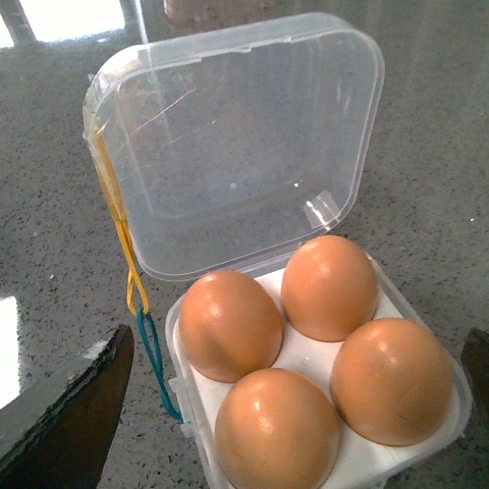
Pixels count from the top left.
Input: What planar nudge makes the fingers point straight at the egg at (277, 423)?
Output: Left 0.2 centimetres, down 3.7 centimetres.
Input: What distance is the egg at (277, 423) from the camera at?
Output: 12.2 centimetres.
